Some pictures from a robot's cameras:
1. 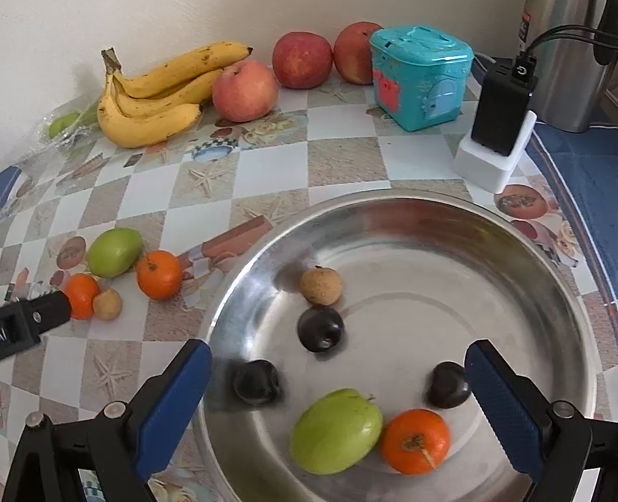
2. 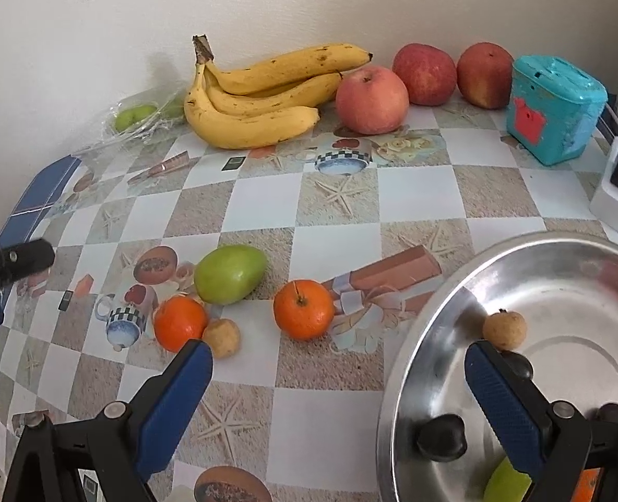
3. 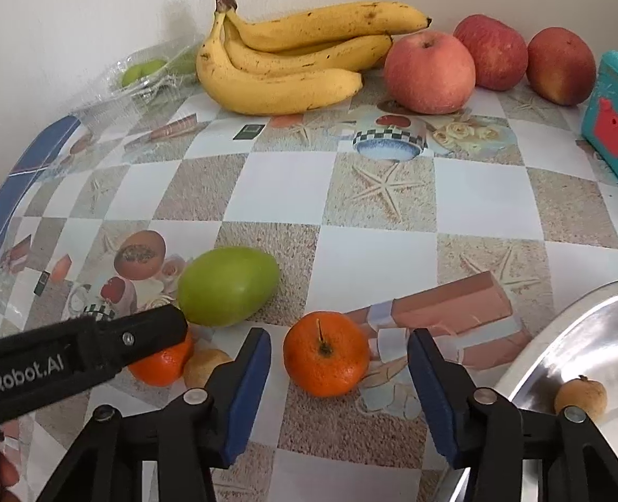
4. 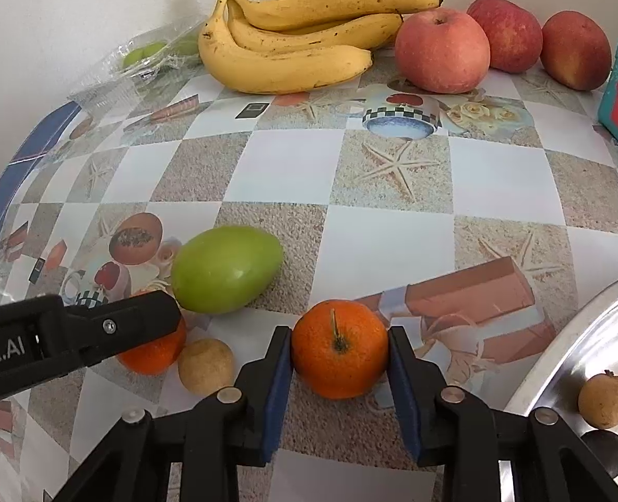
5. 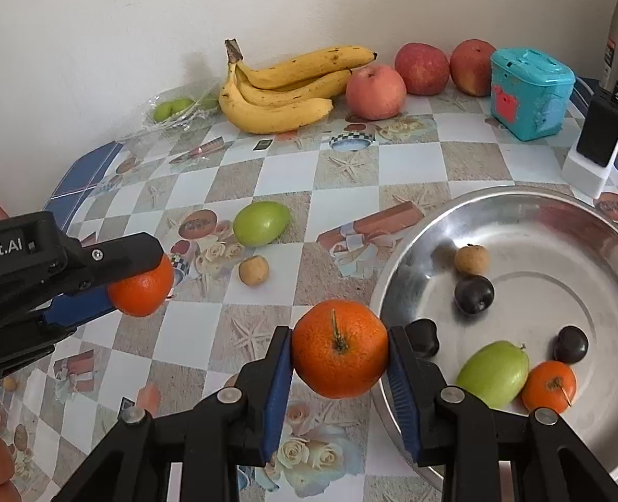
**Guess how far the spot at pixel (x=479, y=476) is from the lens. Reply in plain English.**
The spot at pixel (x=479, y=476) is at a depth of 46 mm.

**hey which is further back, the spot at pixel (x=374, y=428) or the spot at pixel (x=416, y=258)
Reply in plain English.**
Between the spot at pixel (x=374, y=428) and the spot at pixel (x=416, y=258), the greater distance from the camera belongs to the spot at pixel (x=416, y=258).

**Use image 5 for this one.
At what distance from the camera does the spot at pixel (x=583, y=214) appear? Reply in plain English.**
The picture puts the spot at pixel (x=583, y=214) at a depth of 185 mm.

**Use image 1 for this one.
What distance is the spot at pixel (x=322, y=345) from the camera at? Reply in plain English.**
The estimated depth of the spot at pixel (x=322, y=345) from the camera is 178 mm.

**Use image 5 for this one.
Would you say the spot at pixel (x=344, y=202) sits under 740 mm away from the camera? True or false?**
true

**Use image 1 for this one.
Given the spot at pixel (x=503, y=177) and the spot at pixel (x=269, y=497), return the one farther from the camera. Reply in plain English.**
Given the spot at pixel (x=503, y=177) and the spot at pixel (x=269, y=497), the farther one from the lens is the spot at pixel (x=503, y=177).

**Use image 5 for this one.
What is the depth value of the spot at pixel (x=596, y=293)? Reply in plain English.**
The estimated depth of the spot at pixel (x=596, y=293) from the camera is 173 mm.

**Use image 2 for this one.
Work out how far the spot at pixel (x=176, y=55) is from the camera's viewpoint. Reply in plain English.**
By my estimate, the spot at pixel (x=176, y=55) is 380 mm from the camera.

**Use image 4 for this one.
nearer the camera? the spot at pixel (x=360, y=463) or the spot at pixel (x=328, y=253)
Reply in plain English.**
Of the spot at pixel (x=328, y=253) and the spot at pixel (x=360, y=463), the one nearer the lens is the spot at pixel (x=360, y=463).

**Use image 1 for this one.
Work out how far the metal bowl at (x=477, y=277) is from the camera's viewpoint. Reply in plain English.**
Looking through the camera, the metal bowl at (x=477, y=277) is about 194 mm away.

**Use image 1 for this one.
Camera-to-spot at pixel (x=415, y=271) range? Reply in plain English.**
From the lens, the spot at pixel (x=415, y=271) is about 208 mm away.

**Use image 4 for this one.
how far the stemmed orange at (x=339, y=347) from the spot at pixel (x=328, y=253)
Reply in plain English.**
A string stretched from the stemmed orange at (x=339, y=347) to the spot at pixel (x=328, y=253) would measure 63 mm.

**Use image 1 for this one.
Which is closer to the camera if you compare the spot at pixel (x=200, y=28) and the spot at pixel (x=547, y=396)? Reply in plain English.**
In the comparison between the spot at pixel (x=200, y=28) and the spot at pixel (x=547, y=396), the closer to the camera is the spot at pixel (x=547, y=396).

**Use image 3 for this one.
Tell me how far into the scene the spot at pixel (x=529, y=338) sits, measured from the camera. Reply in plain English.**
In camera coordinates, the spot at pixel (x=529, y=338) has a depth of 126 mm.

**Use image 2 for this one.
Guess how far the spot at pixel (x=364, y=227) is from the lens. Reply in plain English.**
The distance from the camera to the spot at pixel (x=364, y=227) is 237 mm.

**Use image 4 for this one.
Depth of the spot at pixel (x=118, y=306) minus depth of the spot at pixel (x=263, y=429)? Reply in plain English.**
Along the optical axis, the spot at pixel (x=118, y=306) is offset behind the spot at pixel (x=263, y=429) by 29 mm.

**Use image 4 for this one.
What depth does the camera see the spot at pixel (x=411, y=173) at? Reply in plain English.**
Looking through the camera, the spot at pixel (x=411, y=173) is about 170 mm away.

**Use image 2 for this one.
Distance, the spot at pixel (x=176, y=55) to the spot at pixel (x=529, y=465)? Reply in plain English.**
The real-world distance between the spot at pixel (x=176, y=55) and the spot at pixel (x=529, y=465) is approximately 539 mm.

